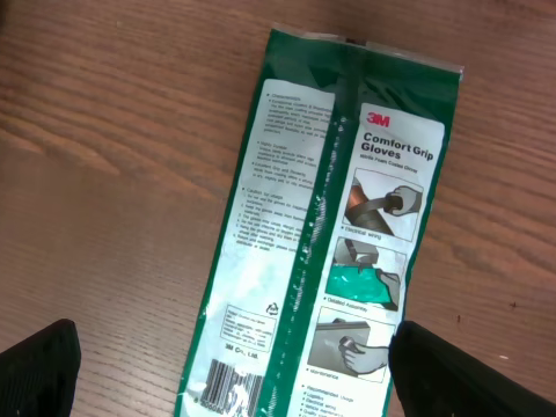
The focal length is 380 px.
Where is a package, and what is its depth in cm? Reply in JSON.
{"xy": [352, 114], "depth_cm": 25.6}
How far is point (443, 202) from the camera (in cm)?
26.2
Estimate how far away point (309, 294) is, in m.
0.246
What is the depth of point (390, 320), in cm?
24.4
